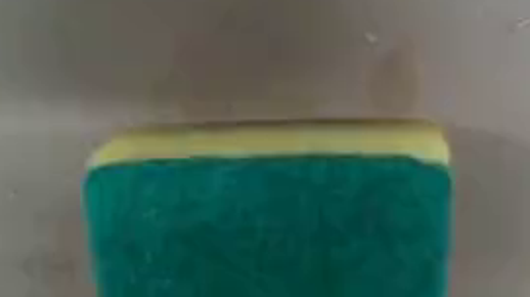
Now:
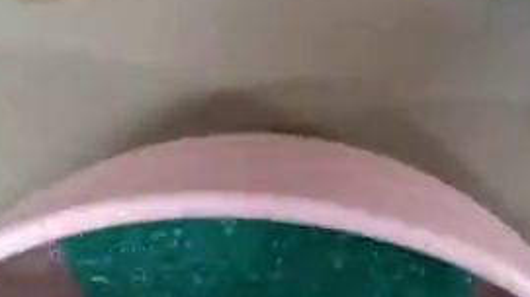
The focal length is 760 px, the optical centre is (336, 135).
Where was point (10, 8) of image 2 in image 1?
out of view
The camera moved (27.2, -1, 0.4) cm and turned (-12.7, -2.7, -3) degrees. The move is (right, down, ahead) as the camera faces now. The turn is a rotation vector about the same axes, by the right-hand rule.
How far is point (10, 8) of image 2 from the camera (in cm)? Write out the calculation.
In image 1: out of view, so can't triangulate
Depth ≈ 14.3 cm
